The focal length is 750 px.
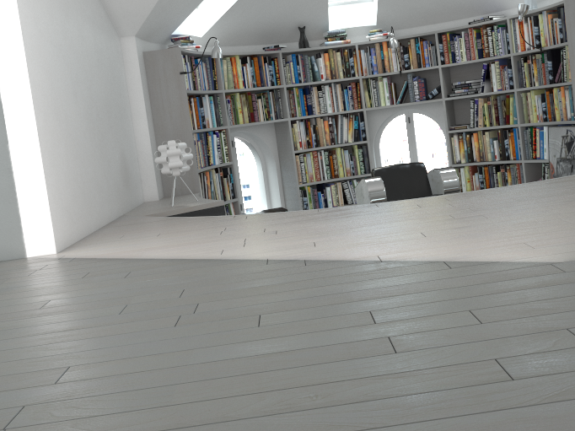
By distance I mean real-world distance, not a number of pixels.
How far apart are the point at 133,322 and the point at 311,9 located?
6594mm

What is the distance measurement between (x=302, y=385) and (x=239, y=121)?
6.70 metres

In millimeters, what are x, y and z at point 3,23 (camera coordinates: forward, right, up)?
(4057, -1527, 1038)

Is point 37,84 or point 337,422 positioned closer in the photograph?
point 337,422

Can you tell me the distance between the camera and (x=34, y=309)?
2.81 meters

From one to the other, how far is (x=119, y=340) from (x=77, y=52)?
343cm

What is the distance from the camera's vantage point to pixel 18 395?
1.84 metres

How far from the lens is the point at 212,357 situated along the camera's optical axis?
6.30 ft

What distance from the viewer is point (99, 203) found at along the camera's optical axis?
524 cm

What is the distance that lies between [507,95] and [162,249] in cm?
536

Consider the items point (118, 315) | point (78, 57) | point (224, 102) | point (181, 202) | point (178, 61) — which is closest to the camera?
point (118, 315)

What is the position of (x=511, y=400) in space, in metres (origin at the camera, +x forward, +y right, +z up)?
(1.39, 0.42, -0.34)

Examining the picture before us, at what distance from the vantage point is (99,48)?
580 centimetres

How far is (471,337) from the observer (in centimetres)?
178

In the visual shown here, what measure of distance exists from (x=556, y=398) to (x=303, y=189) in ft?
24.3

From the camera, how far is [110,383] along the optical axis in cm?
183

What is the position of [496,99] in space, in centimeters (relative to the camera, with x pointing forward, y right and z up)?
(813, 231, 128)

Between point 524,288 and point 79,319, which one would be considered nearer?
point 524,288

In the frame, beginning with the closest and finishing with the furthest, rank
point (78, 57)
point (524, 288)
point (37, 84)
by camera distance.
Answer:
1. point (524, 288)
2. point (37, 84)
3. point (78, 57)

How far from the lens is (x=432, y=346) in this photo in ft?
5.77

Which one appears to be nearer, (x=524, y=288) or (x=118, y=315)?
(x=524, y=288)

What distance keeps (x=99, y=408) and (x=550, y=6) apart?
6711 mm

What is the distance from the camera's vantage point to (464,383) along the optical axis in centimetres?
151
